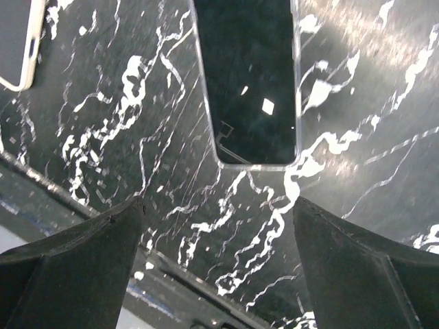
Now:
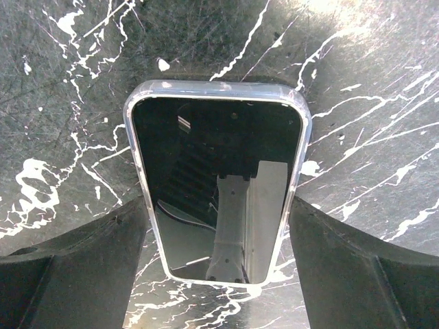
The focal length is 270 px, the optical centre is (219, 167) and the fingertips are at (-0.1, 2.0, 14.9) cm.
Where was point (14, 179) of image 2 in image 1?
[121, 78]
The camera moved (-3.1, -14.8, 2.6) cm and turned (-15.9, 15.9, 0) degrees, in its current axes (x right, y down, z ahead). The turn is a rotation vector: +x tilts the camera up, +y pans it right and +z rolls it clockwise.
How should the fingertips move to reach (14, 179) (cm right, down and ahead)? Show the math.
Same point in image 1: (121, 78)
Lens distortion: small
Corrected for the turn = (121, 78) rotated by (15.9, -15.9, 0) degrees = (-4, -43)
Disparity in y = -43 − 179 = -222 px
Pixels from centre = -43 − 167 = -210 px
Depth = (focal length × move down − pixels from centre × move ahead) / disparity = (270 × (-14.8) − (-210) × 2.6) / (-222) = (-3996 − (-546)) / (-222) = -3450 / (-222) = 15.5 cm
Right of the camera ≈ -12.0 cm
Down from the camera ≈ 0.7 cm
Offset = (right, down, depth) − fingertips = (-12.0, 0.7, 15.5) − (-0.1, 2.0, 14.9) = (-11.9, -1.3, 0.6) cm
Is that point where the fingertips would close? no
